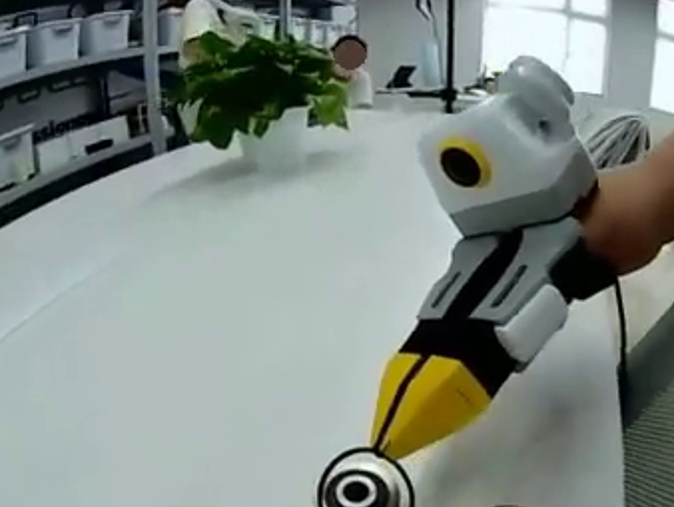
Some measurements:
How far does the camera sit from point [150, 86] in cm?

222.9 centimeters

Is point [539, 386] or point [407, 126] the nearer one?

point [539, 386]

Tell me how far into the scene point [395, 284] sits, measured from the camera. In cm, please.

39.5 centimeters

